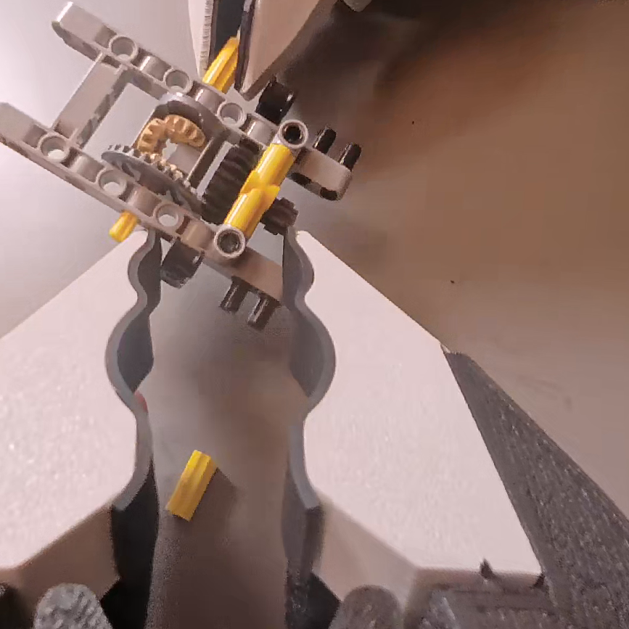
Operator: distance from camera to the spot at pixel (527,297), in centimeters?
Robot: 19.1 cm
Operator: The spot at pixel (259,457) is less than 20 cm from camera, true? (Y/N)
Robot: Y
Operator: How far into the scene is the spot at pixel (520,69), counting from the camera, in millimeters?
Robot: 230 mm
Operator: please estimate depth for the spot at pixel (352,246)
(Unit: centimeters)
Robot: 18.8 cm
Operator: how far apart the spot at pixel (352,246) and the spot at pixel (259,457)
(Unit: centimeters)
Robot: 7.2 cm
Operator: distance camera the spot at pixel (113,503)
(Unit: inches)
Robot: 2.7 in
